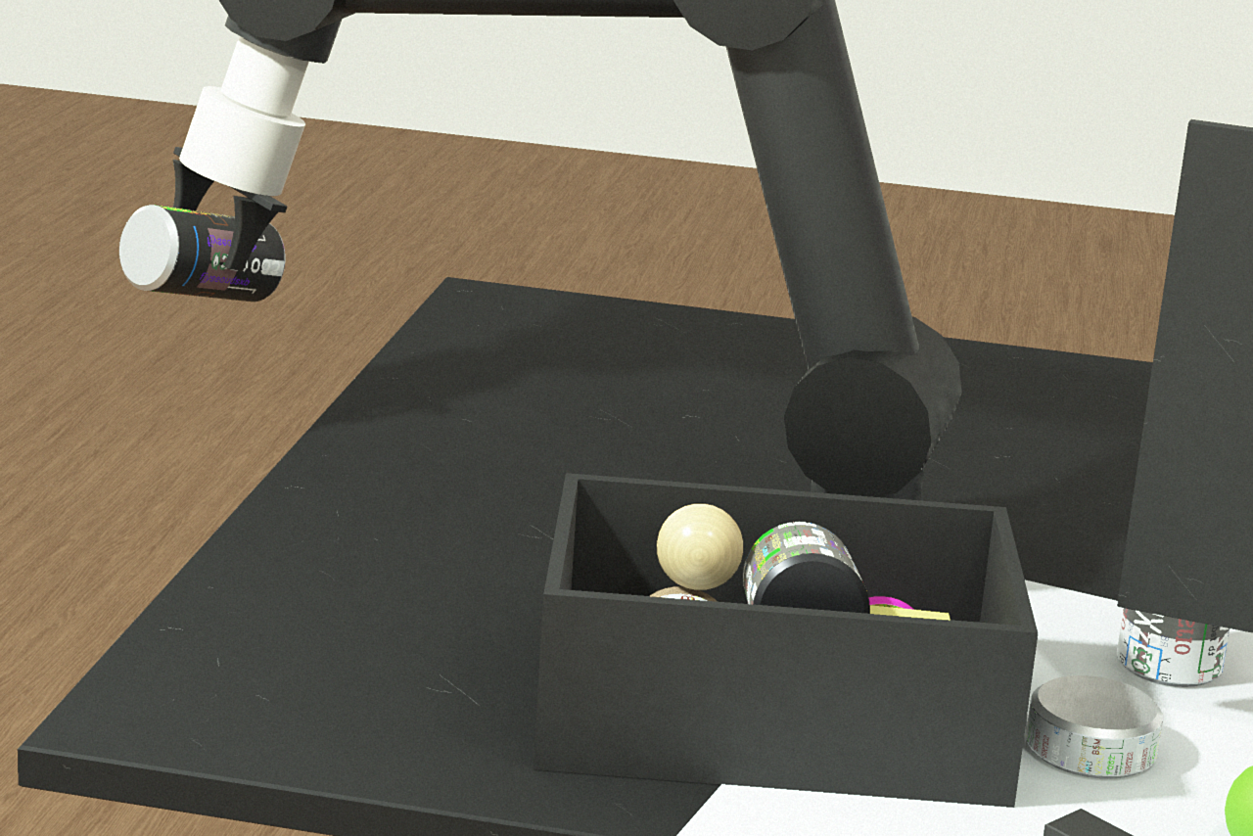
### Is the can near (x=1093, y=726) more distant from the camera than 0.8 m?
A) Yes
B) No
A

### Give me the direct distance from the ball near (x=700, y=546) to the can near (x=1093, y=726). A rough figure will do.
0.3 m

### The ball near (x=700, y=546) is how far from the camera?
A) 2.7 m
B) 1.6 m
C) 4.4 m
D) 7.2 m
B

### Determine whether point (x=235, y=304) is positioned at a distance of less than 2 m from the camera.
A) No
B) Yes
A

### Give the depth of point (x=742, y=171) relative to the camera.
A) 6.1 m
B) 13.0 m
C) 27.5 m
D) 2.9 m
A

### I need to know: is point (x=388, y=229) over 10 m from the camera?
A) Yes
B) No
B

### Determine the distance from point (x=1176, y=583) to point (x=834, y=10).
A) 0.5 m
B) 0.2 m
A

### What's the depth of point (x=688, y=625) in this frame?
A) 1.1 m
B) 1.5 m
B

